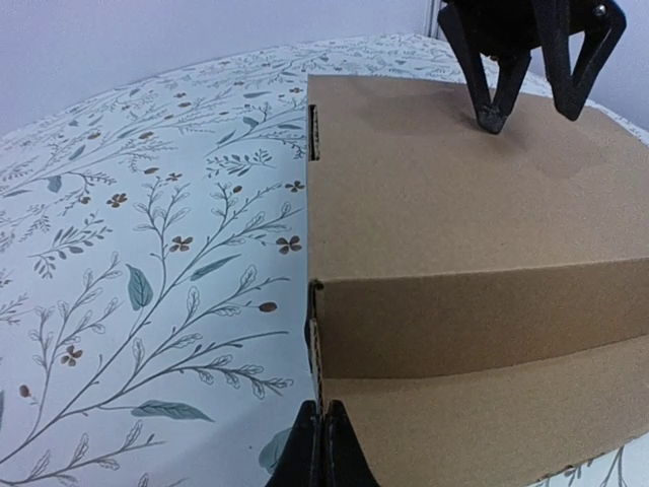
How far is the box at <479, 263> in front of your fingers, counting only the direction they point? Use a full sentence.
Moving straight along its axis, the tool tip reaches the level of the box at <479, 263> after 23 mm.
Would a move to the left bring the gripper in line with the box at <479, 263>? (Y/N)
N
Need the vertical delta between the gripper's pointing axis and the box at <479, 263> in end-effector coordinates. Use a full sentence.
According to the wrist camera, the box at <479, 263> sits relative to the claw's center line at 39 mm up.
